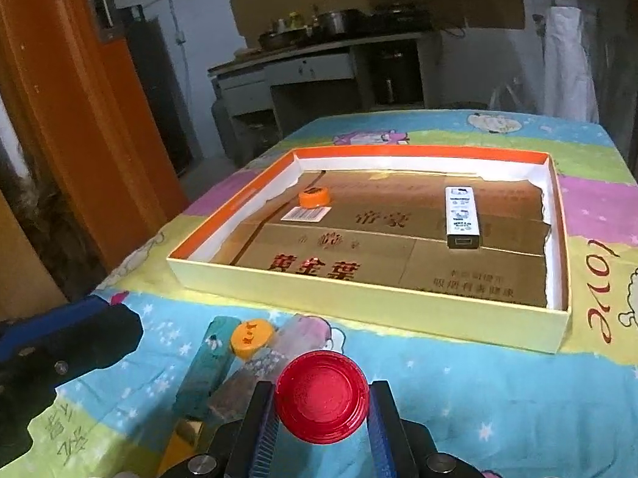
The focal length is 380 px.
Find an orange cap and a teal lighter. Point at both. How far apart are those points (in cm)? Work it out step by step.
Orange cap: at (251, 336), depth ≈ 23.9 cm
Teal lighter: at (204, 368), depth ≈ 22.9 cm
Gap in the image plane ≈ 3.6 cm
Depth gap = 23.9 - 22.9 = 1.0 cm
Total distance = sqrt(gap in the image plane^2 + depth gap^2) = sqrt(3.6^2 + 1.0^2) = 3.7 cm
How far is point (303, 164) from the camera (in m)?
0.45
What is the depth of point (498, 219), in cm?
28.8
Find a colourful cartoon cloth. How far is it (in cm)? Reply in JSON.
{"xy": [515, 408], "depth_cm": 17.0}
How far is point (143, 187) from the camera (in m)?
0.40
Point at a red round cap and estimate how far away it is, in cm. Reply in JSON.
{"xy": [323, 395], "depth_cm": 11.5}
